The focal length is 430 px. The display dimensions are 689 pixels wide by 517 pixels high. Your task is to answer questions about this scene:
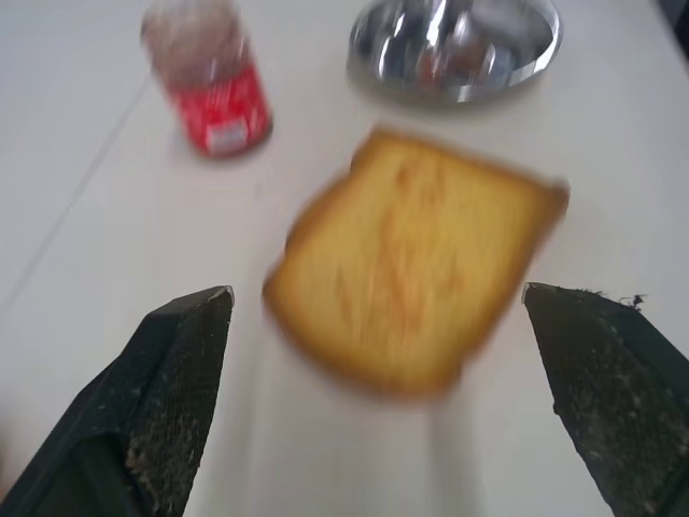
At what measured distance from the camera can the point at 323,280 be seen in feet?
0.62

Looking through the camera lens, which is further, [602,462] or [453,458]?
[453,458]

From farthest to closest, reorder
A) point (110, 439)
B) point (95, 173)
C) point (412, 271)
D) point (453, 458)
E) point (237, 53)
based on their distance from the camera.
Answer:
point (95, 173) → point (237, 53) → point (412, 271) → point (453, 458) → point (110, 439)

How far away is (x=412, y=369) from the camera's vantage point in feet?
0.55

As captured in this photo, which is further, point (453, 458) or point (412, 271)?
point (412, 271)

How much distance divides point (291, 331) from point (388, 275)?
4.9cm

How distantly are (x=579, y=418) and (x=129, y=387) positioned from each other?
78mm

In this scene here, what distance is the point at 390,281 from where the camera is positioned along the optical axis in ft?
0.61

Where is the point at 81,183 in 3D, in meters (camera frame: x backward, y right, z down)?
(-0.280, -0.176, -0.051)

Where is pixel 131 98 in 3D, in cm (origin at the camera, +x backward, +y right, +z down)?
(-32.7, -16.6, -12.6)

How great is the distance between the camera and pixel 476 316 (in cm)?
17.5

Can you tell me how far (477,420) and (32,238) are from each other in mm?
273

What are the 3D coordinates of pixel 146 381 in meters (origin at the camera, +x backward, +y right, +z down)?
(-0.062, -0.029, 0.018)

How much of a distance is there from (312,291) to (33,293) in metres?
0.17

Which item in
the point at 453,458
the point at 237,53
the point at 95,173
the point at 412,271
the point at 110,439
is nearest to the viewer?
the point at 110,439

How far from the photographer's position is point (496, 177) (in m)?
0.21

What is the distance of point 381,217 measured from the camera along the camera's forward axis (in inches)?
8.07

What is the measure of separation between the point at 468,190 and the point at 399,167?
0.04 m

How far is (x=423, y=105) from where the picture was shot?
0.28 meters

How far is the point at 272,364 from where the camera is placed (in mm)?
191

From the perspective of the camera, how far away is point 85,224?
10.16 inches

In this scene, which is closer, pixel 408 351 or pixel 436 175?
pixel 408 351
